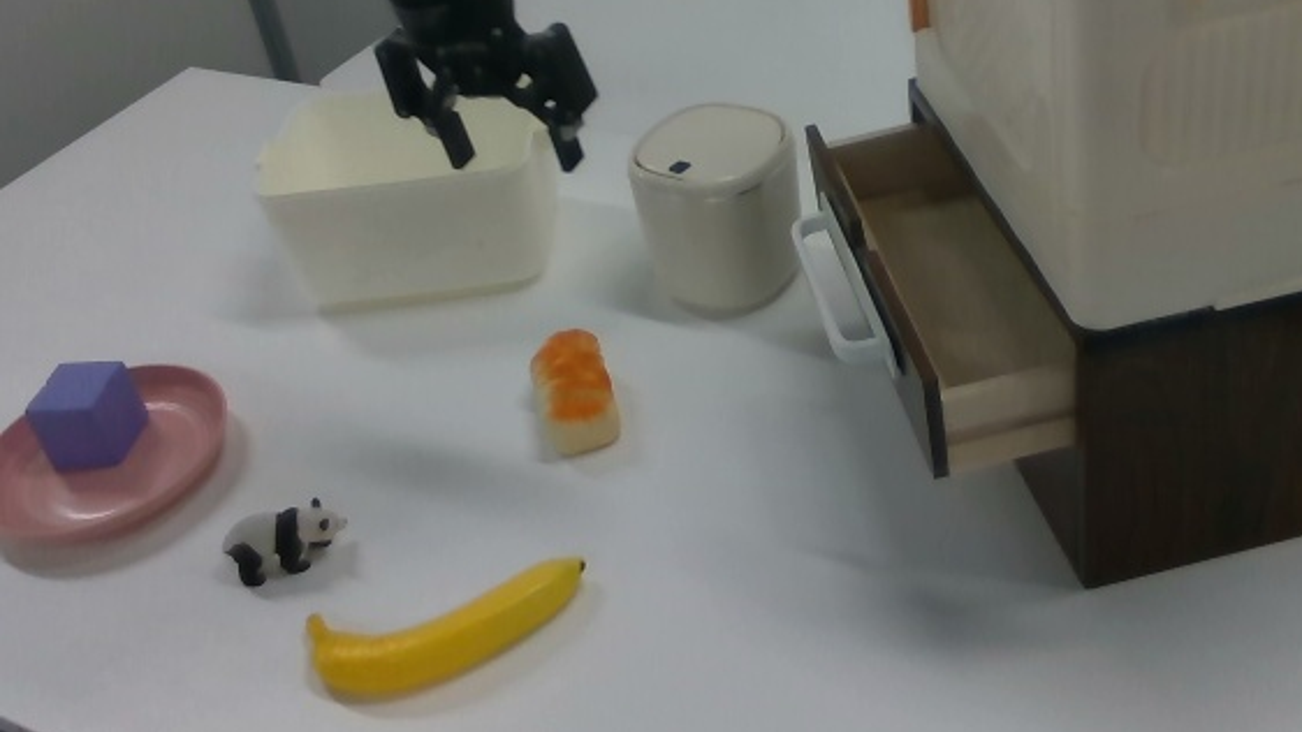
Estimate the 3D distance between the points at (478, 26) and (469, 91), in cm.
6.7
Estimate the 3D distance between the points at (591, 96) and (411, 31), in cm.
12.2
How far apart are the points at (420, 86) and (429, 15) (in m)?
0.116
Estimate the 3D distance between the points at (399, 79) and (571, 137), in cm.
12.6
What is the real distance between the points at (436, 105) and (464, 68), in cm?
4.0
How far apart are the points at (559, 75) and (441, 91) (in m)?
0.094
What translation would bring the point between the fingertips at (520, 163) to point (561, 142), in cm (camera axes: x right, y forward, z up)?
3.4, -4.1, 1.2
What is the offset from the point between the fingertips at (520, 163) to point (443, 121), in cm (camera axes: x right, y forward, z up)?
-5.2, -0.7, 2.8
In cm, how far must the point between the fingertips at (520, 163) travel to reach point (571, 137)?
6.2
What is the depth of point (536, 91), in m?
0.920
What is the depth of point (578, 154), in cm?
94.1
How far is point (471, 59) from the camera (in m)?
0.915
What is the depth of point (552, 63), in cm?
88.9
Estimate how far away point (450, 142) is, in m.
0.976
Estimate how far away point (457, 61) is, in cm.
92.0
